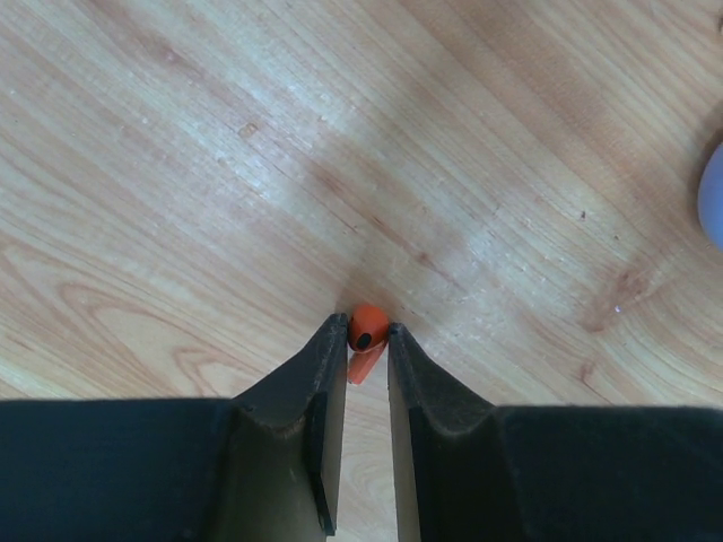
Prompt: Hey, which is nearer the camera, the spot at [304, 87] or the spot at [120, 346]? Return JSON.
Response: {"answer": "spot at [304, 87]"}

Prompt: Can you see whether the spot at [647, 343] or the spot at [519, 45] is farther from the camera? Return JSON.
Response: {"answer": "spot at [647, 343]"}

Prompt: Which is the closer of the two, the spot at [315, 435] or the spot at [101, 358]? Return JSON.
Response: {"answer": "spot at [315, 435]"}

